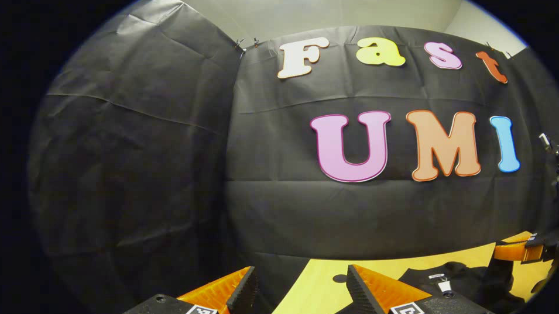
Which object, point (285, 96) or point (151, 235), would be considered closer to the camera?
point (151, 235)

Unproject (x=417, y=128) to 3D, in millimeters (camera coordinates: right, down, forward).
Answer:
(610, -171, 659)

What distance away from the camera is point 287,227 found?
84.4 centimetres

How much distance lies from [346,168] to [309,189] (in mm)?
198

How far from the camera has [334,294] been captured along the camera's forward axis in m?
0.396

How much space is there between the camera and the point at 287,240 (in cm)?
83.4

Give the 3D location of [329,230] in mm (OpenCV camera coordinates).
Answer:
(224, 378, 763)

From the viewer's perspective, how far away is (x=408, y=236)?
1.996ft

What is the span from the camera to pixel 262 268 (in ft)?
2.798

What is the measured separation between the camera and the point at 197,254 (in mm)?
629

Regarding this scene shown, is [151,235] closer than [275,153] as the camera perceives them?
Yes

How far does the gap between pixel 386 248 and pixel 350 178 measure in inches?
16.65

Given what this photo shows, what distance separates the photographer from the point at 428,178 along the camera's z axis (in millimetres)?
615

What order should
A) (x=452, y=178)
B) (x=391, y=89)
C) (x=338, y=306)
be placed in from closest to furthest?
(x=338, y=306) < (x=452, y=178) < (x=391, y=89)

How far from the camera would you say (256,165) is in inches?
38.16

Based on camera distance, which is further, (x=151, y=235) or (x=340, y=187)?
(x=340, y=187)

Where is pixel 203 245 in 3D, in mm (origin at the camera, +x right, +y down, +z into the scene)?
(-353, 430, 686)

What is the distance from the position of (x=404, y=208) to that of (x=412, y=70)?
2.659 ft

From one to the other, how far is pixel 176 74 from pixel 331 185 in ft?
2.875

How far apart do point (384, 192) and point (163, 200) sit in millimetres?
874

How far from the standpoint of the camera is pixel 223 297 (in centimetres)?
8.1

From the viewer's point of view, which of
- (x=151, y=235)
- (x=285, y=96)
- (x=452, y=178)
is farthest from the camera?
(x=285, y=96)

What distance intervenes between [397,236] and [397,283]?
771mm
